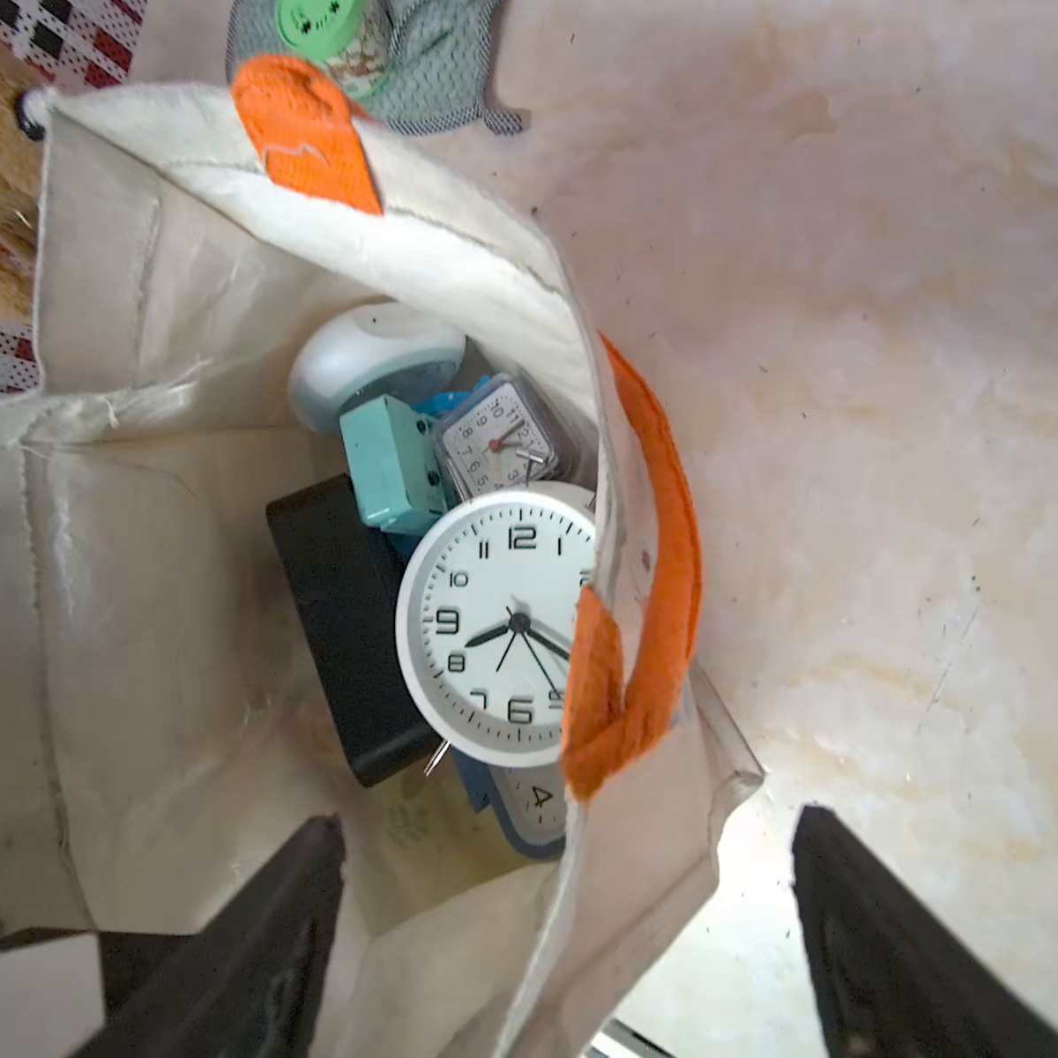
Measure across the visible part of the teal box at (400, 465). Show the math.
Real size ≈ 4.8 cm
Opposite edges: (353, 481), (436, 454)
Size in pixels = √((436 − 353)² + (481 − 454)²) = 87 px
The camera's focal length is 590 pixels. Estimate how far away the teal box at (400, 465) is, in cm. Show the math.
Depth = focal length × real size / size in pixels = 590 × 4.8 / 87 = 32.6 cm
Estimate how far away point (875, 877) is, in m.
0.08
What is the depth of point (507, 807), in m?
0.28
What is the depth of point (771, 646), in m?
0.33
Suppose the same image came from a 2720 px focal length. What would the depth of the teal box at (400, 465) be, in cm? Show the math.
Depth = focal length × real size / size in pixels = 2720 × 4.8 / 87 = 150.1 cm
